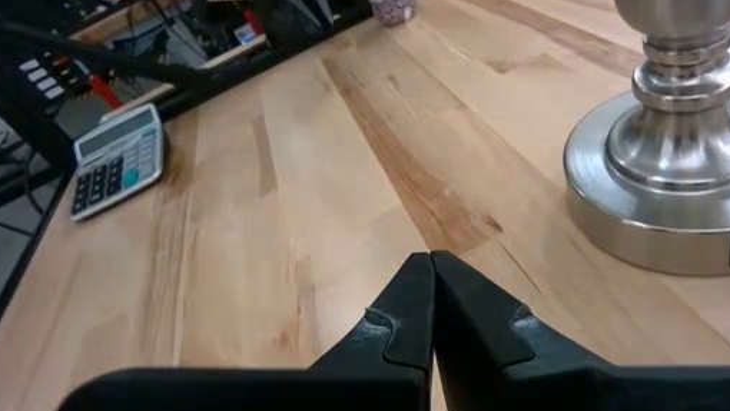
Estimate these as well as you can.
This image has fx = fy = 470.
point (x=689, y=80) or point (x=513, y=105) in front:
point (x=689, y=80)
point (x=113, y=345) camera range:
0.372 m
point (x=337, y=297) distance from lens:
0.313 m
